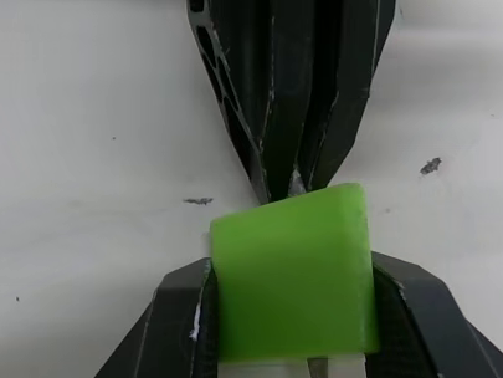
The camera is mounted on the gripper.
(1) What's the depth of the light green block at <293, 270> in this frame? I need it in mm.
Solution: 83 millimetres
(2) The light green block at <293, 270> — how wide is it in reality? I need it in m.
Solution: 0.027 metres
